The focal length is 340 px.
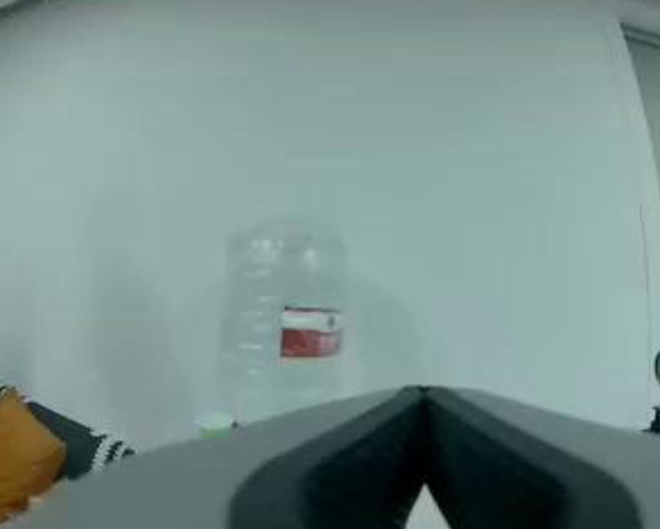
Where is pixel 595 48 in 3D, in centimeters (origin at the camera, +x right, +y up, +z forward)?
(99.9, 85.4, 89.7)

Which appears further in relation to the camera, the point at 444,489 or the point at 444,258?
the point at 444,258

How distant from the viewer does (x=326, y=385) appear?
725mm

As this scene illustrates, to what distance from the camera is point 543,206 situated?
0.87 m

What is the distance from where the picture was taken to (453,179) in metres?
0.94

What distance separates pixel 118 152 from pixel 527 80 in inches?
60.22

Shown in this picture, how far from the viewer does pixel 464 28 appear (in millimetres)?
1016

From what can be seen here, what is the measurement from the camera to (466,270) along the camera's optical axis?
894 mm

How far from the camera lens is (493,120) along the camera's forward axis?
0.94 metres

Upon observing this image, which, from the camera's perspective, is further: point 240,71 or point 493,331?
point 240,71

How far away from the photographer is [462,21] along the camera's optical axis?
1.02 meters

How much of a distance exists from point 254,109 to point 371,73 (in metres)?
0.42

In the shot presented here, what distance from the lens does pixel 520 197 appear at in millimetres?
887

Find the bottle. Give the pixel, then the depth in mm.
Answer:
[285, 324], 684 mm

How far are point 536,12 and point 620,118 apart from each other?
576mm

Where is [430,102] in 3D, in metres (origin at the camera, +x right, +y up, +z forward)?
(0.309, 0.529, 0.994)

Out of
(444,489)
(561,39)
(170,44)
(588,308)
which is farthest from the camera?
(170,44)

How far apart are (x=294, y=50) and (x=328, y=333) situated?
1015mm
